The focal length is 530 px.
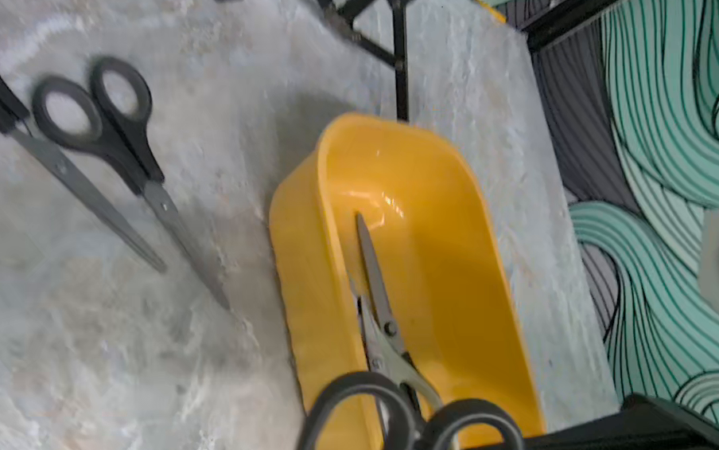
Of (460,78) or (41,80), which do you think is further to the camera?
(460,78)

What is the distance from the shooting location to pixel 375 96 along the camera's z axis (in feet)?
1.530

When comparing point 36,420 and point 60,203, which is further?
point 60,203

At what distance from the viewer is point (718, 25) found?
2.255 feet

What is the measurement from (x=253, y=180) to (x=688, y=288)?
1.860 ft

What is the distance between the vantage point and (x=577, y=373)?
57.8 centimetres

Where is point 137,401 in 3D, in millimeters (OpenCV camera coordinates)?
(-106, 79, 237)

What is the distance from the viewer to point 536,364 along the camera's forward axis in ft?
1.723

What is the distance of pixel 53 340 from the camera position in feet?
0.720

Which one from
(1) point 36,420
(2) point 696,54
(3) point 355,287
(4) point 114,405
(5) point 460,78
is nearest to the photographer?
(1) point 36,420

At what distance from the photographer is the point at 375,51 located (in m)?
0.431

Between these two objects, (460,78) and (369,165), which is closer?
(369,165)

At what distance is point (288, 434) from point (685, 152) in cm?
60.7

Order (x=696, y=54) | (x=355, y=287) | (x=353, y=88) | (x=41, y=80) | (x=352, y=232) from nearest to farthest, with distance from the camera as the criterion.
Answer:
(x=41, y=80) → (x=355, y=287) → (x=352, y=232) → (x=353, y=88) → (x=696, y=54)

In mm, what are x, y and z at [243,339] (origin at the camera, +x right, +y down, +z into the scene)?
(-66, 61, 291)

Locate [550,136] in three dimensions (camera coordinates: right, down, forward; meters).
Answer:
(0.254, -0.107, 0.786)

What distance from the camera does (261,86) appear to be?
370mm

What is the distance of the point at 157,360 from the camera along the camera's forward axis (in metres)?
0.251

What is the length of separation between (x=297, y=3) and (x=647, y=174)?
497 millimetres

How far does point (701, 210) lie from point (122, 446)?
67.8 cm

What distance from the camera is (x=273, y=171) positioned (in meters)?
0.351

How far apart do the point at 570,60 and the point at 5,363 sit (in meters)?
0.757

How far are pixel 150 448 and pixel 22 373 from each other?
2.58 inches
